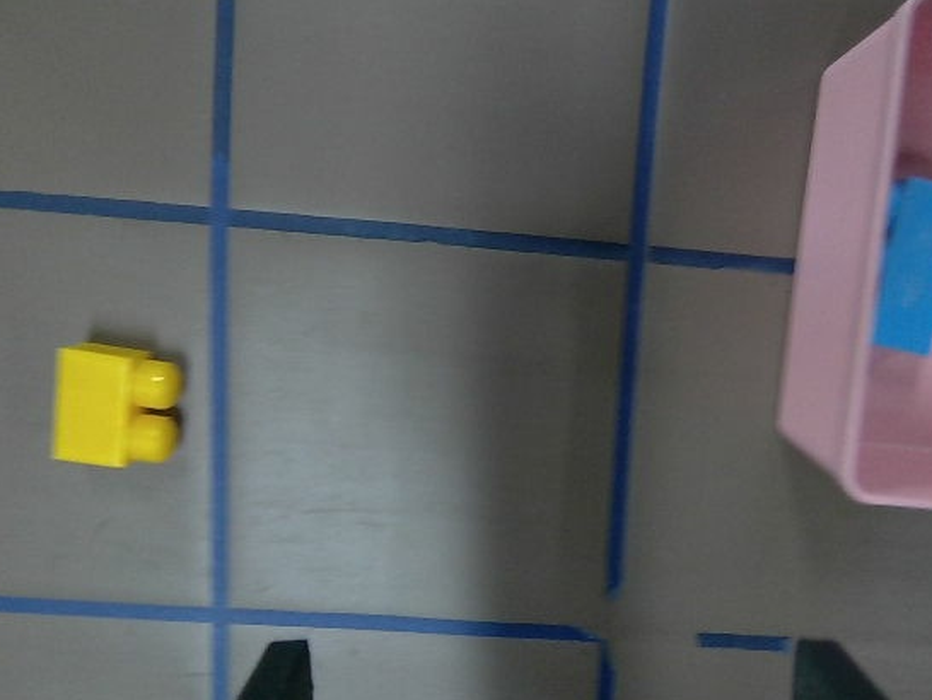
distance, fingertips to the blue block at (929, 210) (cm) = 38
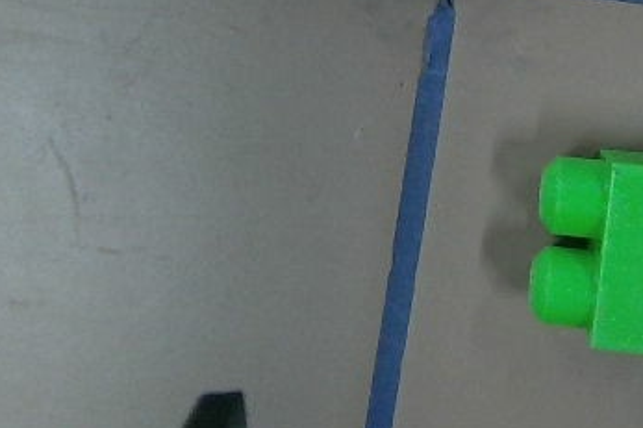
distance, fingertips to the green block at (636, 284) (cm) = 13
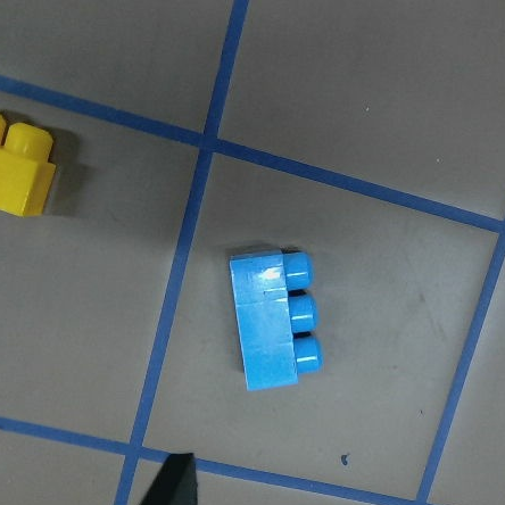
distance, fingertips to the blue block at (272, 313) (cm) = 22
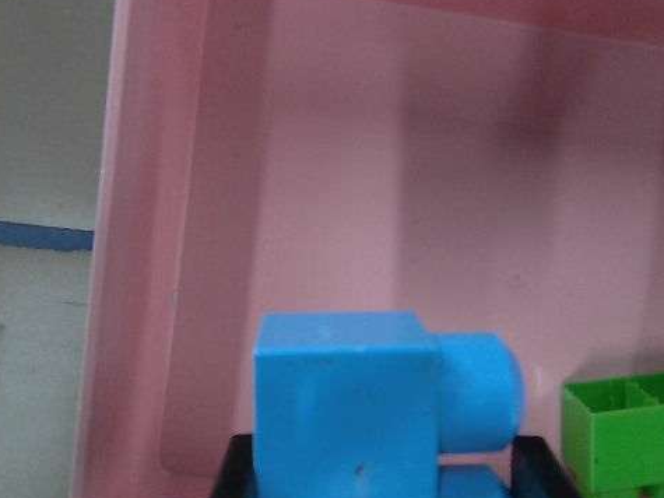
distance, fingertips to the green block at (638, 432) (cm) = 17
